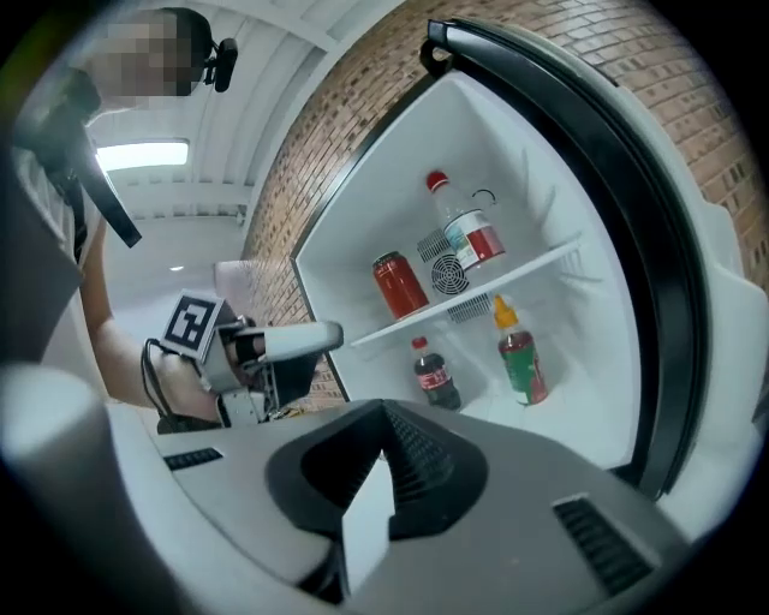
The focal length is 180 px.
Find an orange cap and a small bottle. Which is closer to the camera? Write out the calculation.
Orange cap: pixel (506, 317), depth ≈ 23.1 cm
Small bottle: pixel (436, 383), depth ≈ 30.4 cm
Compare the depths: 23.1 < 30.4
Closer: orange cap
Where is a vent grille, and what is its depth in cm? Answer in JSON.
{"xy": [478, 306], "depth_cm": 33.4}
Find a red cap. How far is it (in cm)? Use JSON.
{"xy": [436, 178], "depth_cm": 23.0}
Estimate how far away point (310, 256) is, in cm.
33.4
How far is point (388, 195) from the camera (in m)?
0.256
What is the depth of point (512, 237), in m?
0.264
